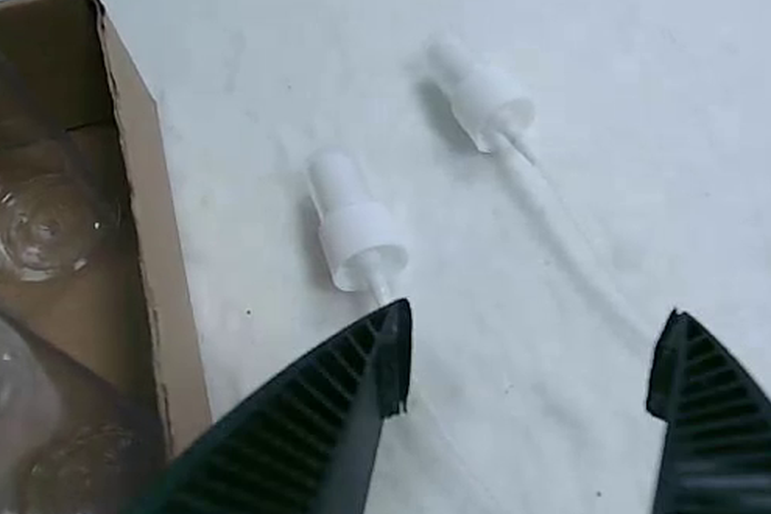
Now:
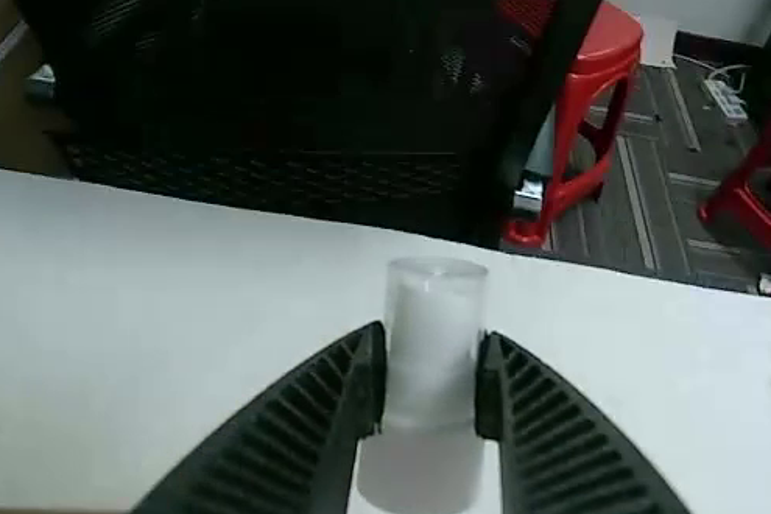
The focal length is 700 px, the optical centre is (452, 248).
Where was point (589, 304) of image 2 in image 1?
out of view
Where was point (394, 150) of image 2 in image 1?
out of view
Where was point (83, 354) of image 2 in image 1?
out of view
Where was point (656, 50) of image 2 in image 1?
out of view
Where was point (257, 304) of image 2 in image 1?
out of view
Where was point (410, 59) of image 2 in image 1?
out of view
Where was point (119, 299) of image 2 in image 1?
out of view
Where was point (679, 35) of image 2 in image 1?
out of view
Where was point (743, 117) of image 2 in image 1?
out of view
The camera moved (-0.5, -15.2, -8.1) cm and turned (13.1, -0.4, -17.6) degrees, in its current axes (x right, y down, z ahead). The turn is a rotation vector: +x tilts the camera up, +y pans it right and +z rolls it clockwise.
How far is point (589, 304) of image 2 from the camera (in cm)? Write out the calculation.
In image 1: out of view, so can't triangulate
Estimated depth ≈ 48.6 cm
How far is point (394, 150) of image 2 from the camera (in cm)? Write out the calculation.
In image 1: out of view, so can't triangulate
Estimated depth ≈ 68.7 cm
